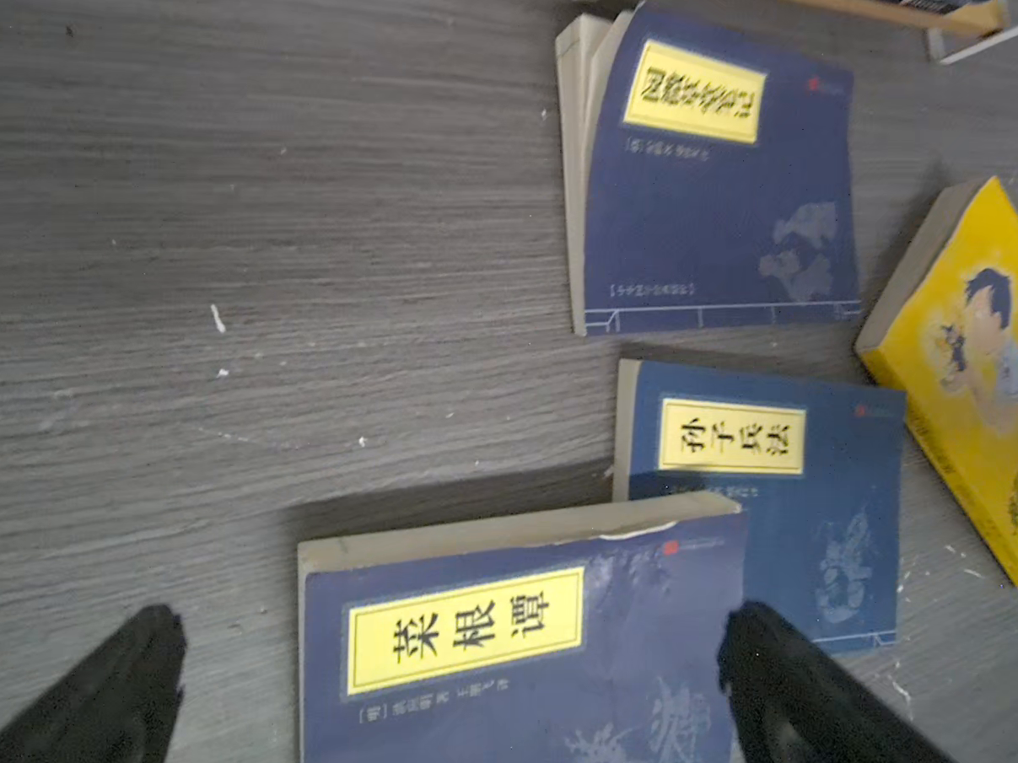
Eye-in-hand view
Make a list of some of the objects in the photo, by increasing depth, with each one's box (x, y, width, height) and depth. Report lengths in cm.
- blue book: [556, 7, 305, 328]; 27.3 cm
- blue book: [614, 359, 292, 294]; 29.1 cm

